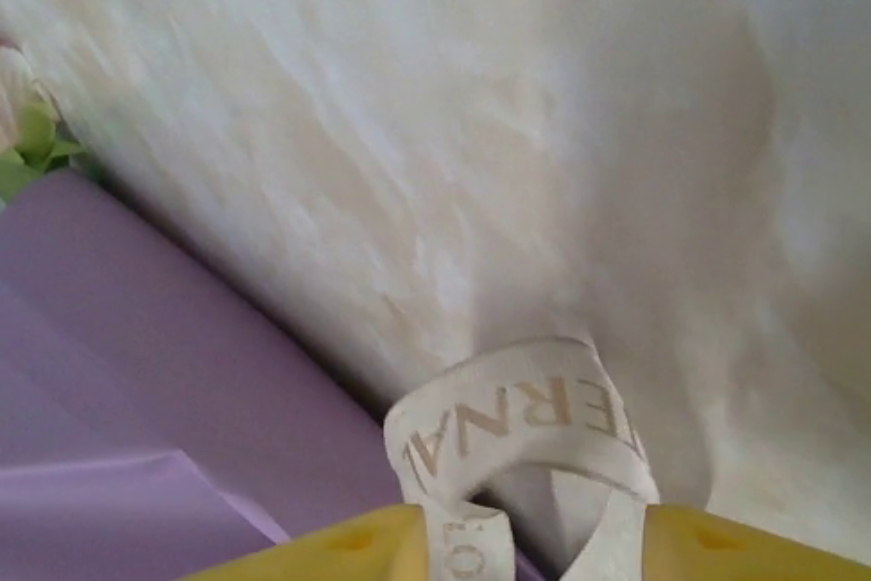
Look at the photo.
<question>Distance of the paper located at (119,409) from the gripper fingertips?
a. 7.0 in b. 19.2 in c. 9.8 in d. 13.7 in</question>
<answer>a</answer>
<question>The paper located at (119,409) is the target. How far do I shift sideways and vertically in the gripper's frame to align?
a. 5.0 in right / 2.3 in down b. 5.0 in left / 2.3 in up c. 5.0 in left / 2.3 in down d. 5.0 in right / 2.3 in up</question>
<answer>c</answer>
